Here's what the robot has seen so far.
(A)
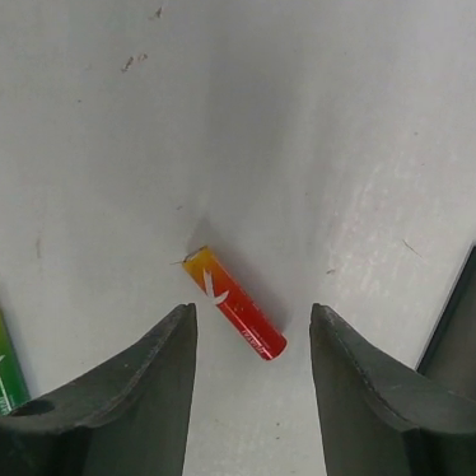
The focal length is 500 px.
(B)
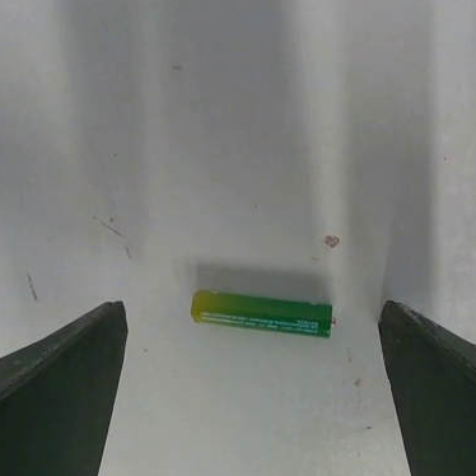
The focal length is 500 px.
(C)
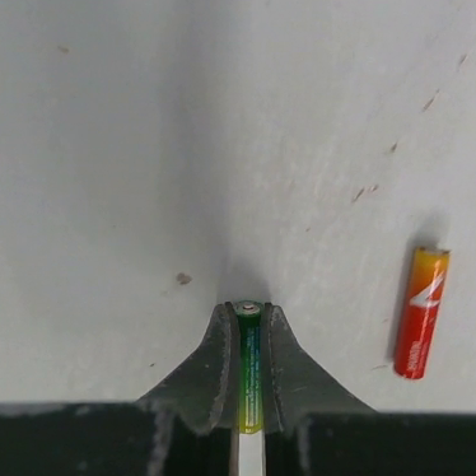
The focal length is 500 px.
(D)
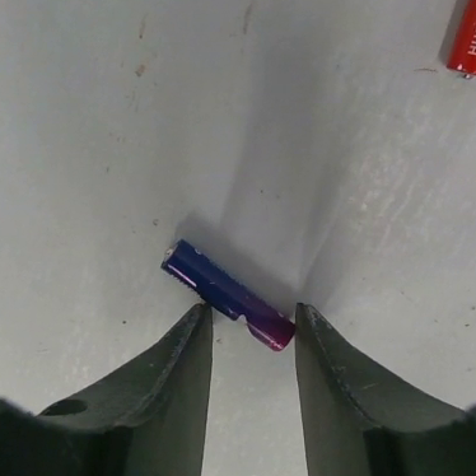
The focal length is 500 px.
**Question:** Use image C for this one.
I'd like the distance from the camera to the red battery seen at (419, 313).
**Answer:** Roughly 15.4 cm from the viewpoint.

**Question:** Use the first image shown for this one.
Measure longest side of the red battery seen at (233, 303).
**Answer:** Somewhere around 4.3 cm.

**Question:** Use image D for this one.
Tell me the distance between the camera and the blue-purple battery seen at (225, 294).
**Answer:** It's about 14.1 cm away.

